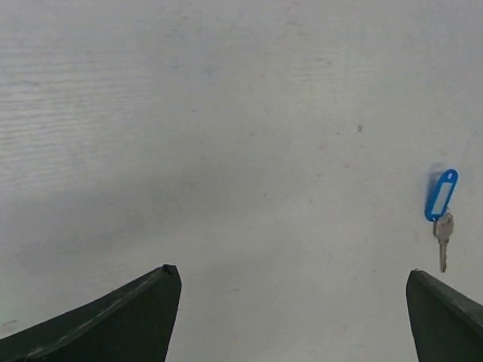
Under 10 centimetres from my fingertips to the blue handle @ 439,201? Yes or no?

No

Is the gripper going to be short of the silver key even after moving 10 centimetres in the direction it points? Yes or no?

Yes

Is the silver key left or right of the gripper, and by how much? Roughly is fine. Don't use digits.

Right by thirteen centimetres

